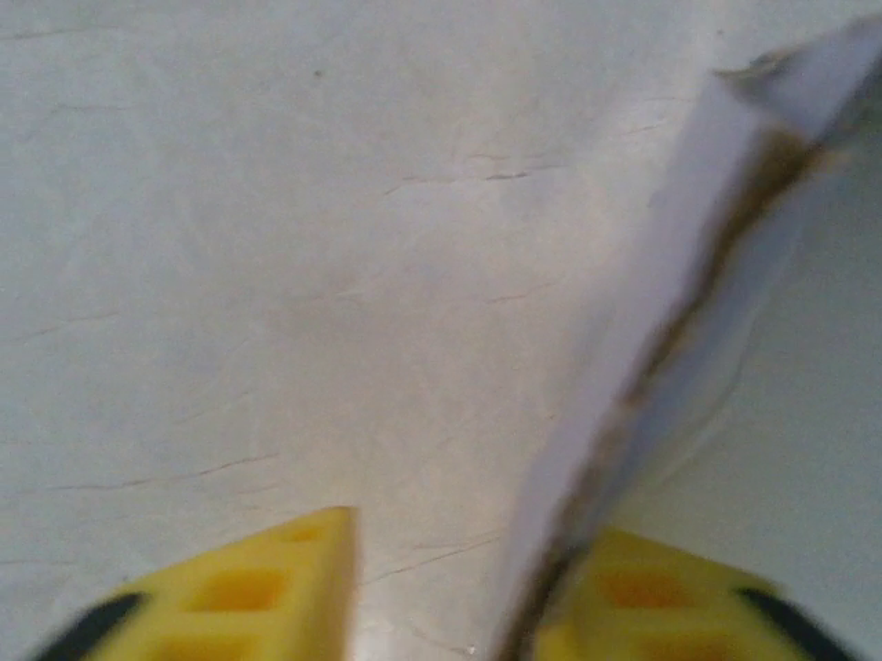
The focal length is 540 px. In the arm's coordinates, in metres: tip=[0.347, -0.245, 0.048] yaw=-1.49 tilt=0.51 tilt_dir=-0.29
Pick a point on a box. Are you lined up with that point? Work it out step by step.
Box: pixel (663, 331)
Where the gripper would land: (412, 494)
Offset right in the picture ≈ 0.056 m
Offset up in the picture ≈ 0.036 m
Picture right, in the arm's axes = (cos(yaw), sin(yaw)) = (cos(-1.49), sin(-1.49)) = (0.081, -0.997)
Picture up, in the arm's axes = (-sin(yaw), cos(yaw)) = (0.997, 0.081)
Move = offset right · picture right + offset up · picture up = 0.056 · (0.081, -0.997) + 0.036 · (0.997, 0.081) = (0.040, -0.053) m
New position = tip + move = (0.347, -0.245) + (0.040, -0.053) = (0.387, -0.298) m
Length of the move = √(0.040² + (-0.053)²) = 0.066 m
Lined up (within 0.02 m)? 0.066 ≥ 0.02, so no
